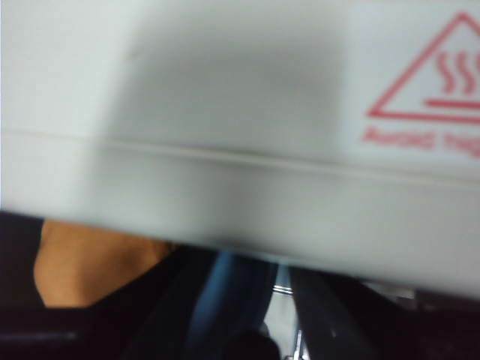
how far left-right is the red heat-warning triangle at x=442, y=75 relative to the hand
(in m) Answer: 0.042 m right.
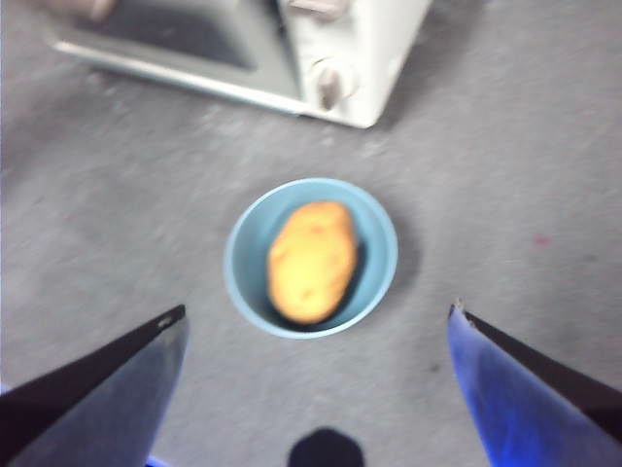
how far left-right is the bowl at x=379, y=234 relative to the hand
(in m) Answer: 0.046 m right.
